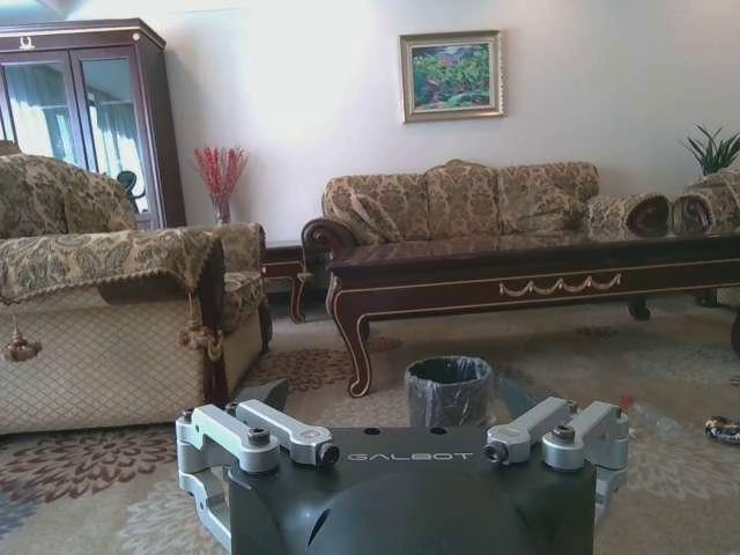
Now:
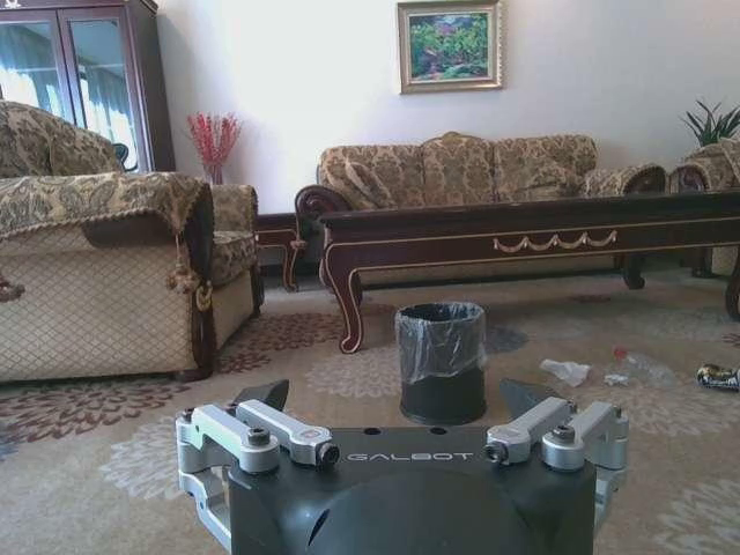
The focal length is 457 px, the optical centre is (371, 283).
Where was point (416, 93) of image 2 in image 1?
[419, 121]
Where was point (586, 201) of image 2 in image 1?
[590, 245]
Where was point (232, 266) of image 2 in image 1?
[242, 311]
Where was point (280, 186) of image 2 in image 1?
[286, 215]
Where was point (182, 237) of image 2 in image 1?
[194, 292]
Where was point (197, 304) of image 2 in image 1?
[208, 355]
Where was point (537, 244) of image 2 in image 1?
[542, 288]
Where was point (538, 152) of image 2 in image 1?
[541, 179]
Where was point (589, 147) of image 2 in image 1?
[591, 173]
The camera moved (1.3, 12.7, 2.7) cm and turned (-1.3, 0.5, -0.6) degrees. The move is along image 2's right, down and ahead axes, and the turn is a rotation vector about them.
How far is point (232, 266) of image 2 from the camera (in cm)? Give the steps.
Same point in image 1: (242, 311)
Lens distortion: small
Without the rotation = (242, 311) rotated by (1.3, -0.5, 0.6) degrees = (238, 299)
Shift in y = 299 - 266 = 33 px
Pixels from centre = 299 - 283 = 16 px
Depth = (focal length * move down - pixels from centre * move ahead) / shift = (457 * 12.7 - 16 * 2.7) / 33 = (5803.9 - 43.2) / 33 = 5760.7 / 33 = 174.6 cm
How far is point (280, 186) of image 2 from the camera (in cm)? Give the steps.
Same point in image 1: (286, 215)
Lens distortion: small
Without the rotation = (286, 215) rotated by (1.3, -0.5, 0.6) degrees = (282, 203)
Shift in y = 203 - 186 = 17 px
Pixels from centre = 203 - 283 = -80 px
Depth = (focal length * move down - pixels from centre * move ahead) / shift = (457 * 12.7 - (-80) * 2.7) / 17 = (5803.9 - (-216)) / 17 = 6019.9 / 17 = 354.1 cm
